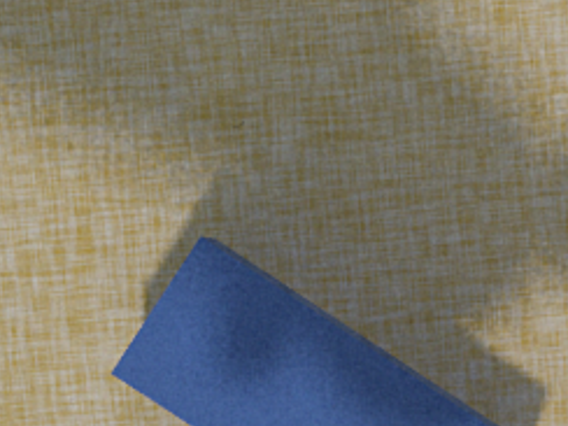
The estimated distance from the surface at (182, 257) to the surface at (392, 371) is 9 cm.
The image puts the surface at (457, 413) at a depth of 28 cm.
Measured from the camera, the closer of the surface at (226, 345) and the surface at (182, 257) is the surface at (226, 345).
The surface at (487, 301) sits 35 cm from the camera.
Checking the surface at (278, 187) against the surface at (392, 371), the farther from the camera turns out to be the surface at (278, 187).
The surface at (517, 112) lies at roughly 35 cm from the camera.
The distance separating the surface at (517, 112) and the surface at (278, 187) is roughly 8 cm.
